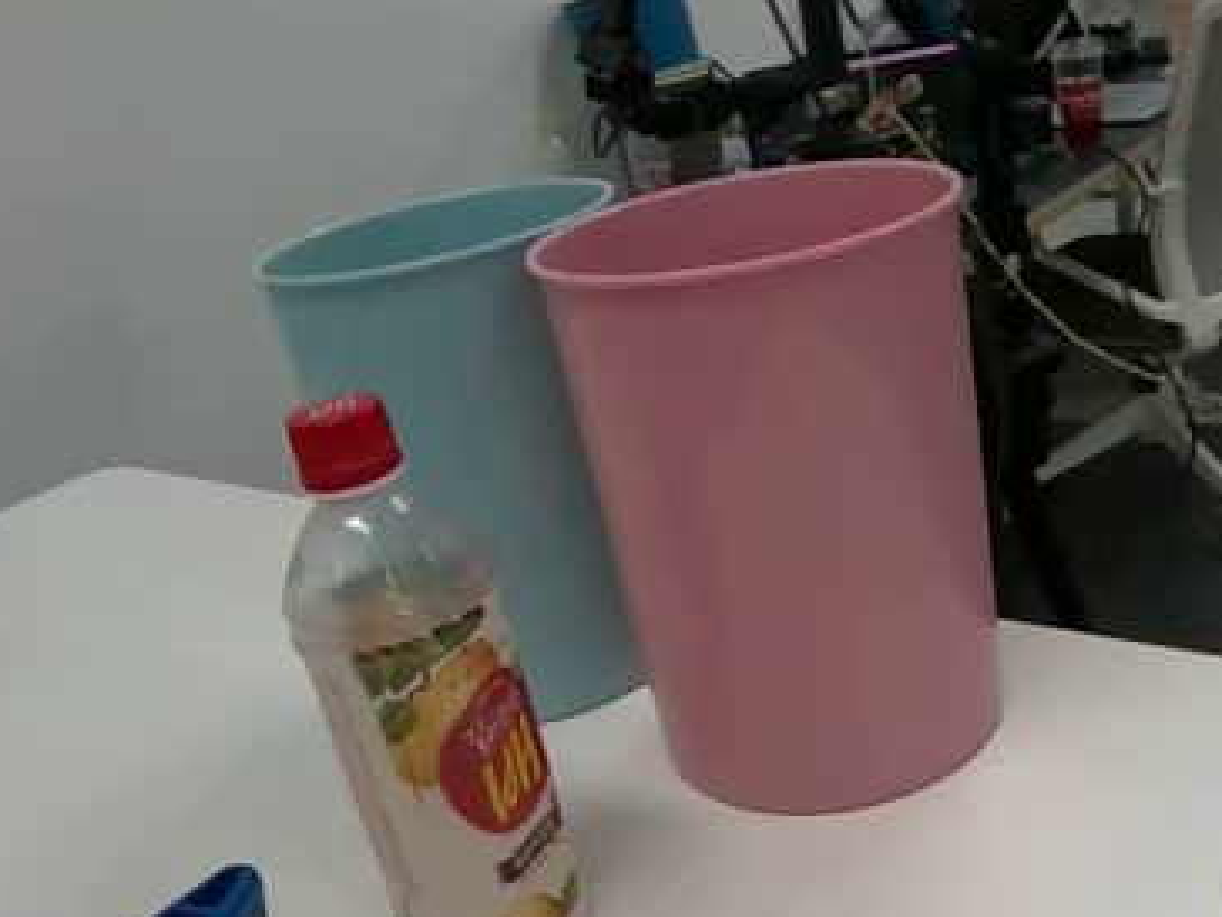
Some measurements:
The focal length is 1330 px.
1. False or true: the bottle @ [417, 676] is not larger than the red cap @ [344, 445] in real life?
false
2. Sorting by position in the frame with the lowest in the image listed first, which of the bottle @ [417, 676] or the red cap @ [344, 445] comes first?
the bottle
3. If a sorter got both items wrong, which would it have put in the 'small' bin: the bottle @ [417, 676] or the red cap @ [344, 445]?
the bottle
